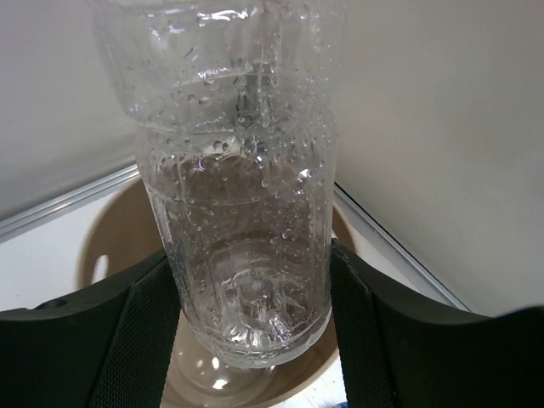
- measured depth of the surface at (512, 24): 31 cm
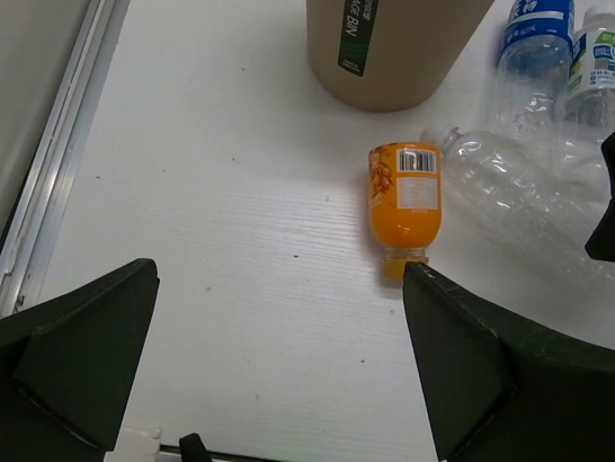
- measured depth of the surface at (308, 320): 40 cm
